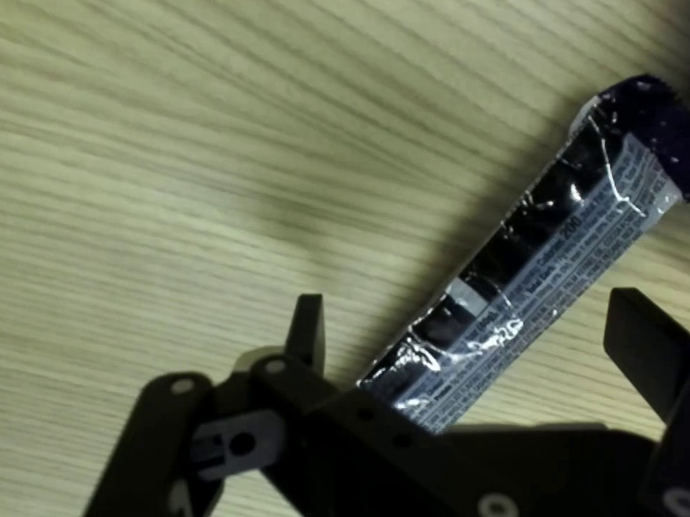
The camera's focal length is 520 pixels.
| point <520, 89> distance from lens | 15.5 cm. |
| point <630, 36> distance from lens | 14.9 cm. |
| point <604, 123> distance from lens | 14.4 cm. |
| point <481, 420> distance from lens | 20.2 cm. |
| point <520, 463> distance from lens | 8.5 cm. |
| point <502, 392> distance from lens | 19.7 cm. |
